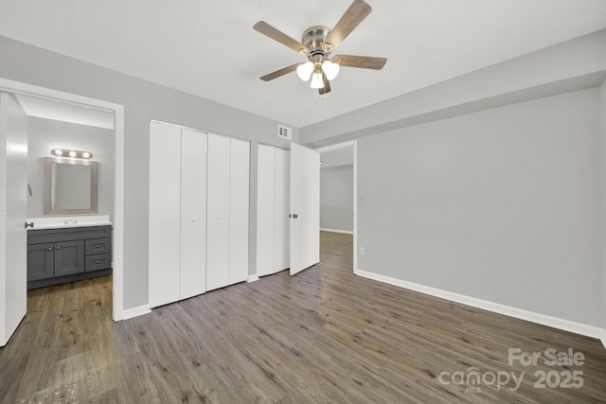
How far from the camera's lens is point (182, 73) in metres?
2.35

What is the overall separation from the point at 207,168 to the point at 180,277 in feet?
4.52

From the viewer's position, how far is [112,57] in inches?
82.0

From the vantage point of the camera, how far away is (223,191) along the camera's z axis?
122 inches

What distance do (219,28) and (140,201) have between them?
185 centimetres

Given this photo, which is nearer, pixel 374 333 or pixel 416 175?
pixel 374 333

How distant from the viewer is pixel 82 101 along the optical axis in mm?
2139

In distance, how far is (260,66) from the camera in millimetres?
2254

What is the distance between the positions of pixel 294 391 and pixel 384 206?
261 cm

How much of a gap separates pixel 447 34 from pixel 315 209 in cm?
294

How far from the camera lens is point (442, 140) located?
288 centimetres

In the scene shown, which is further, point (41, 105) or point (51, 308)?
point (41, 105)

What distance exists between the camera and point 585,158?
2.09 metres

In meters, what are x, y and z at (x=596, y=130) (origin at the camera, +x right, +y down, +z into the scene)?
(2.64, -0.65, 2.04)

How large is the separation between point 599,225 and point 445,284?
1451 millimetres

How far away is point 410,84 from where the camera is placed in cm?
259

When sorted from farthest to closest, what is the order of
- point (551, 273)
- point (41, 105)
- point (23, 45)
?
point (41, 105), point (551, 273), point (23, 45)

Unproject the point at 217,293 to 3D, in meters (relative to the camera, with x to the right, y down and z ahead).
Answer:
(-1.11, 1.19, 2.93)

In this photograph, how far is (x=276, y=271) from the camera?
12.4ft

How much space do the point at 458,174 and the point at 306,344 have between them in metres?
2.57

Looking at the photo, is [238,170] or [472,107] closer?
[472,107]

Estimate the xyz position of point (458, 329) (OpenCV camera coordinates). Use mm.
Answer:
(1475, 1210, 2143)

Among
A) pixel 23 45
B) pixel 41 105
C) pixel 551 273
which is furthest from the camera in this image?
pixel 41 105
